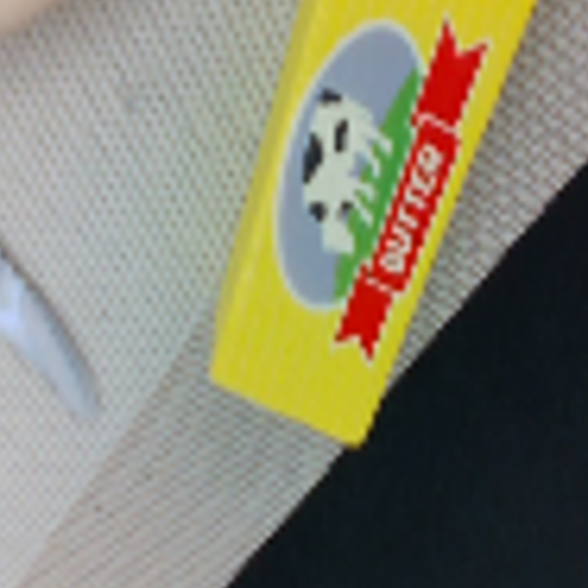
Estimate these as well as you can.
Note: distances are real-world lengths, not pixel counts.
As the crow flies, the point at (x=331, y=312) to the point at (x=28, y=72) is 7.5 cm.
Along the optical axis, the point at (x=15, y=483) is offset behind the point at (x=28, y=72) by 4.0 cm.
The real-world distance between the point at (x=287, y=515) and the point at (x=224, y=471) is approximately 2.0 cm.
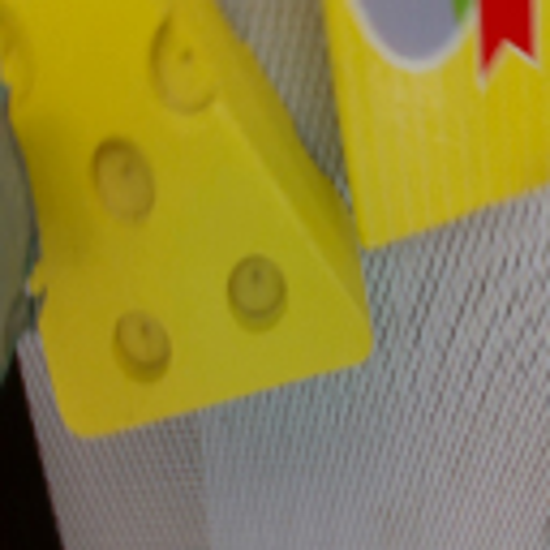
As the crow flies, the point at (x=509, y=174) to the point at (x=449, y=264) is 2.8 cm.
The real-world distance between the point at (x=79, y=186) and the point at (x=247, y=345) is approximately 3.0 cm.
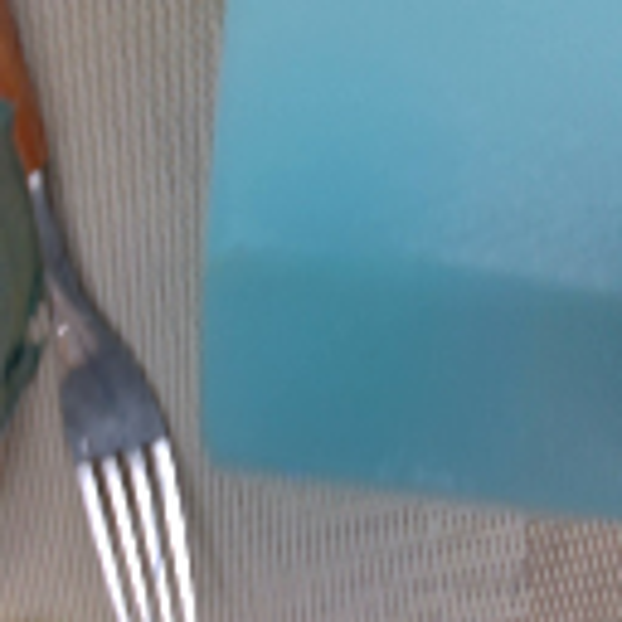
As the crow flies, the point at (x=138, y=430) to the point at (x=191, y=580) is 3.9 cm.
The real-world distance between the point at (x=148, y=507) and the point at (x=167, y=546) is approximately 1.1 cm.
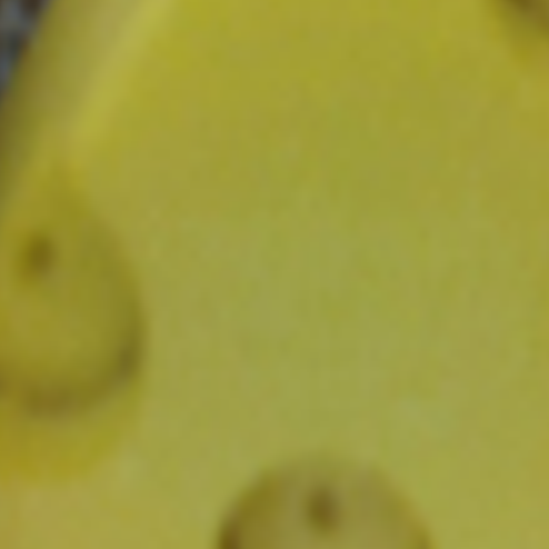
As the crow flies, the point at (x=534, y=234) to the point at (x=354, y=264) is 0.8 cm.
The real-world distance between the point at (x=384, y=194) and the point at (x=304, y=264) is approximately 0.4 cm.
